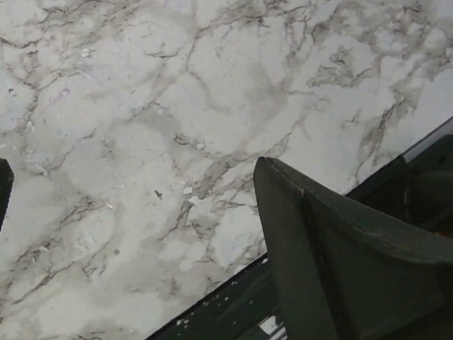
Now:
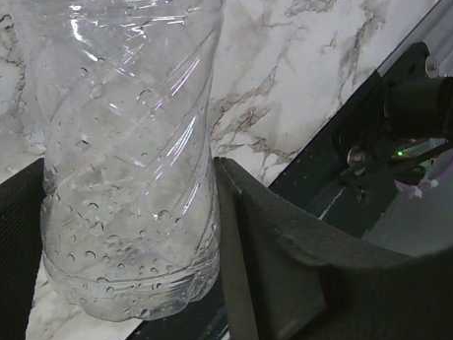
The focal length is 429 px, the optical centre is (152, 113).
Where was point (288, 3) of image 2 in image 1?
[311, 73]
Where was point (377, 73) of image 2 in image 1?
[402, 158]
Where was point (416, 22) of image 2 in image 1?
[452, 113]
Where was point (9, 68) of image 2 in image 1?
[24, 89]
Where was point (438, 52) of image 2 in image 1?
out of view
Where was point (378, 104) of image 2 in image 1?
[399, 191]
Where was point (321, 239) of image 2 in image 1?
on the gripper
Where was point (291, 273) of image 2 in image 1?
on the gripper
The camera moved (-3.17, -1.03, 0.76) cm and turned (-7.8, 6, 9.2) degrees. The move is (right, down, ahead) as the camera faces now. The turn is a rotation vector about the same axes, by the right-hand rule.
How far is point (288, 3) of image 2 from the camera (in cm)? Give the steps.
Match in image 1: (311, 73)
Lens distortion: small
Without the rotation = (311, 73) rotated by (7.8, -6, -9.2) degrees = (252, -6)
Disparity in x = 252 - 288 = -36 px
Pixels from centre = 252 - 152 = 100 px
Depth = (focal length · move right - pixels from centre · move ahead) / disparity = (429 · (-3.17) - 100 · 0.76) / (-36) = (-1359.93 - 76) / (-36) = -1435.93 / (-36) = 39.9 cm
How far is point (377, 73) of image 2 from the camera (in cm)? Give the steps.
Match in image 1: (402, 158)
Lens distortion: small
Without the rotation = (402, 158) rotated by (7.8, -6, -9.2) degrees = (345, 64)
Disparity in x = 345 - 377 = -32 px
Pixels from centre = 345 - 152 = 193 px
Depth = (focal length · move right - pixels from centre · move ahead) / disparity = (429 · (-3.17) - 193 · 0.76) / (-32) = (-1359.93 - 146.68) / (-32) = -1506.61 / (-32) = 47.1 cm
